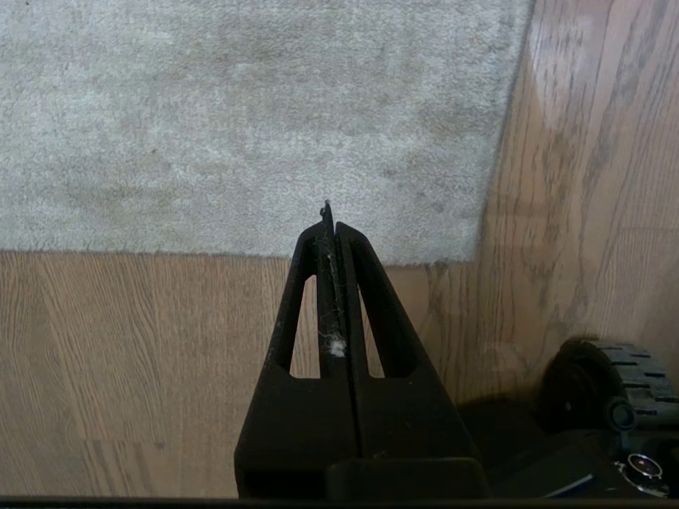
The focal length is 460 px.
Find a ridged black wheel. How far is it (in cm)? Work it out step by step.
Pixel: (601, 370)
Endpoints: (541, 386), (669, 382)
Size in the image = √((669 − 541)² + (386 − 382)²) = 128 px
Physical size ≈ 13.4 cm
Distance from the camera = focal length × physical size ÷ size in the image = 460 × 13.4 ÷ 128 = 48.2 cm
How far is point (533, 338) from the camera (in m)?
0.540
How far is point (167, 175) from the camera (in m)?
0.459
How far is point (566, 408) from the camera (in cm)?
50.5
